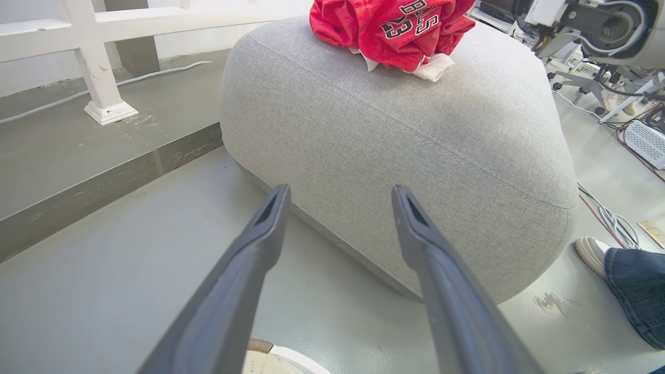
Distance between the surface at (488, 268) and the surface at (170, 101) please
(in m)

roughly 0.708 metres

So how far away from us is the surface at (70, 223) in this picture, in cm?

roughly 41.0 centimetres

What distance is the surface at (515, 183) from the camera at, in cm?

roughly 27.5 centimetres

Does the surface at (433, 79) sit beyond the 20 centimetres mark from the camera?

yes

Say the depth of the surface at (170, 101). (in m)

roughly 0.594 metres

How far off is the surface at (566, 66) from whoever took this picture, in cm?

roughly 258.1 centimetres

